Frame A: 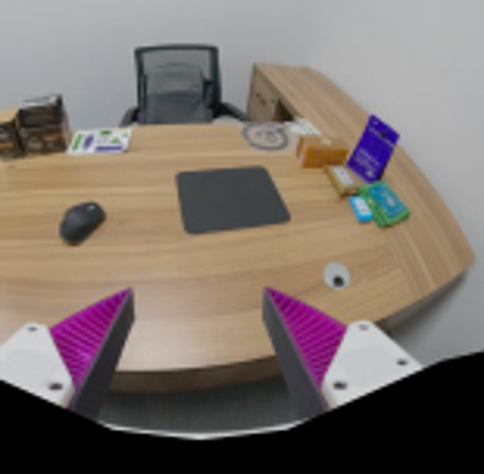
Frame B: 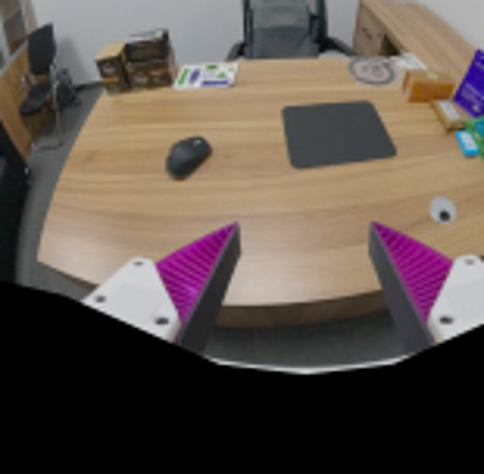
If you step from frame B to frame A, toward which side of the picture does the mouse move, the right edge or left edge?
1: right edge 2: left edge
2
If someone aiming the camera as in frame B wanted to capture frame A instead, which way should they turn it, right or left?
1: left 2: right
2
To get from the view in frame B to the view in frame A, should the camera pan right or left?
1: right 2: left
1
